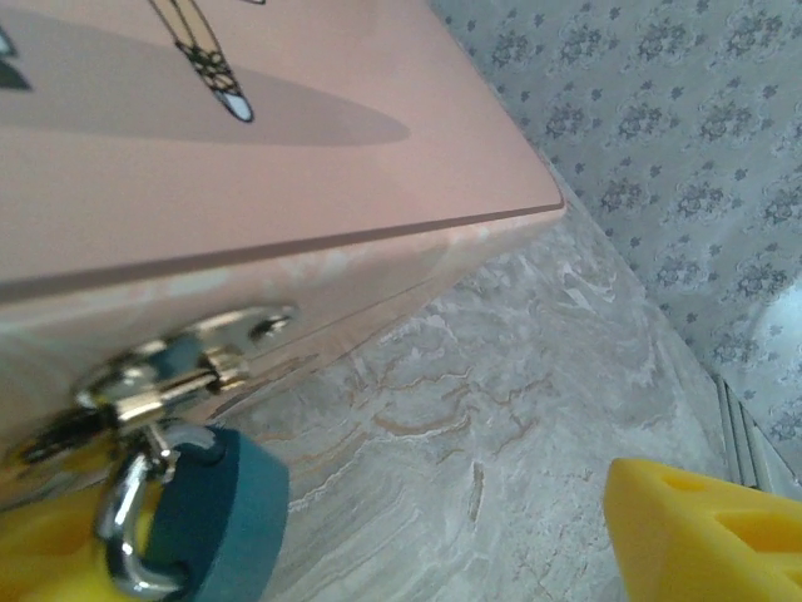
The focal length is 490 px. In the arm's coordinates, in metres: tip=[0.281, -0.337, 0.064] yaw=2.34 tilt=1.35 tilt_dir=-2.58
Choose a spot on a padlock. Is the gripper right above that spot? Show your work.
Padlock: at (213, 514)
Spot straight below the gripper: (279, 556)
Gap right in the picture ~ -0.035 m
Gap up in the picture ~ -0.015 m, ignoring height (the point only appears above the landing spot because of the viewpoint)
Picture right, in the arm's axes = (cos(yaw), sin(yaw)) = (cos(2.34), sin(2.34)) = (-0.696, 0.718)
Picture up, in the arm's axes = (-sin(yaw), cos(yaw)) = (-0.718, -0.696)
Move = gap right * picture right + gap up * picture up = -0.035 * (-0.696, 0.718) + (-0.015) * (-0.718, -0.696) = (0.035, -0.015) m
Target = tip + move = (0.281, -0.337) + (0.035, -0.015) = (0.316, -0.352) m
Length of the move = sqrt(0.035**2 + (-0.015)**2) = 0.038 m
Lined up (within 0.02 m)? 0.038 >= 0.02, so no
